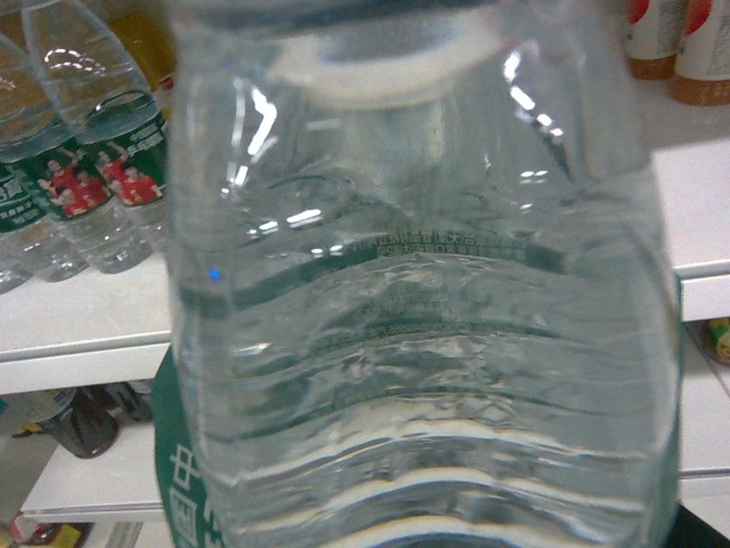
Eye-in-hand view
[request] What's the z-distance of pixel (x=674, y=77) from the camera (centimetres)? Number only.
[reply] 42.0
[request] Can you estimate how far pixel (x=165, y=130) is from pixel (x=110, y=258) (centimetres)? Number only.
[reply] 13.8
[request] I'd like the distance from the camera to pixel (x=681, y=41). I need it in centimetres. Number only.
[reply] 39.9
